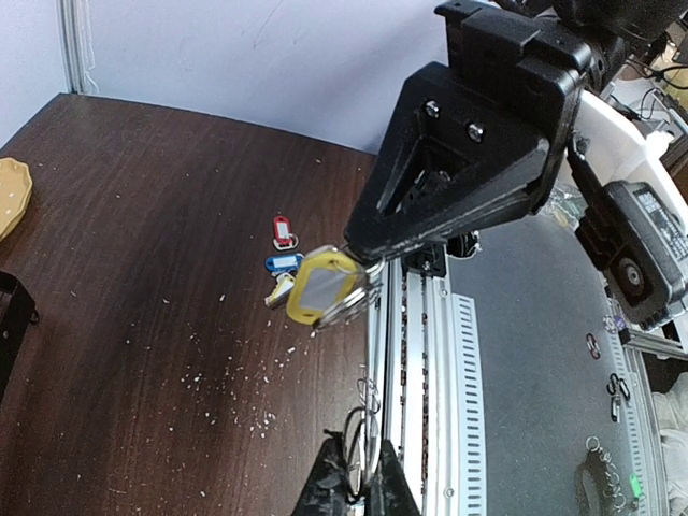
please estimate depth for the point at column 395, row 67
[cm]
56.5 cm
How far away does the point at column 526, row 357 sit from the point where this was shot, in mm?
491 mm
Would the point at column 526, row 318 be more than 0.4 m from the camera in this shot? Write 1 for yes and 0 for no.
1
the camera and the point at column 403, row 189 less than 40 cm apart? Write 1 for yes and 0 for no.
1
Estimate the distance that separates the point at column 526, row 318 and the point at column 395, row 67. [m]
0.481 m
